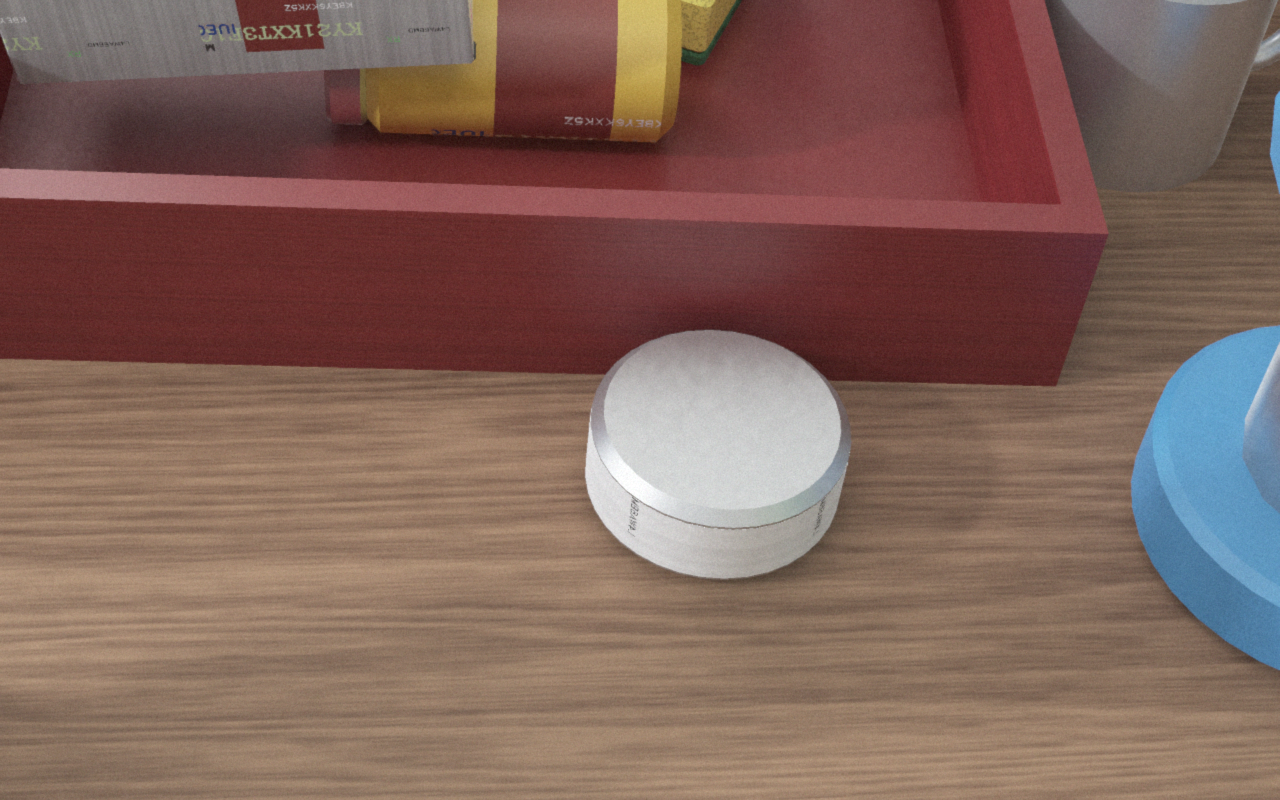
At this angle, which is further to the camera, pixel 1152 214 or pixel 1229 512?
pixel 1152 214

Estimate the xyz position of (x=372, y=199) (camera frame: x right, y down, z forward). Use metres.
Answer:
(-0.086, -0.064, 0.666)

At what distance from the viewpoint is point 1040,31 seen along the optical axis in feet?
2.475

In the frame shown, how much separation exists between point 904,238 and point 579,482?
0.134 m

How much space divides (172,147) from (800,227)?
0.254 m

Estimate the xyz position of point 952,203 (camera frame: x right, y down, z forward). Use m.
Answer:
(0.104, -0.065, 0.688)

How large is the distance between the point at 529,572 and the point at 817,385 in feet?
0.370

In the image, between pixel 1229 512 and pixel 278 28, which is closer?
pixel 1229 512

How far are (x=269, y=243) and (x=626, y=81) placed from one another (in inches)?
6.25

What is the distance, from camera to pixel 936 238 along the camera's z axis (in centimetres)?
68.2

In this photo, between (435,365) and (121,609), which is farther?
(435,365)

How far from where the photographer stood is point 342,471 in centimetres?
68.7

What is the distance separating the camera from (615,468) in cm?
65.5

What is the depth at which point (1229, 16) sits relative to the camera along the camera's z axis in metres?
0.753

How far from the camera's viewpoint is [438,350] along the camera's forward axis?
71.3 centimetres

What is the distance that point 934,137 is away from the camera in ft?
2.694

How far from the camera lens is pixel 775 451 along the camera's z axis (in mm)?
662
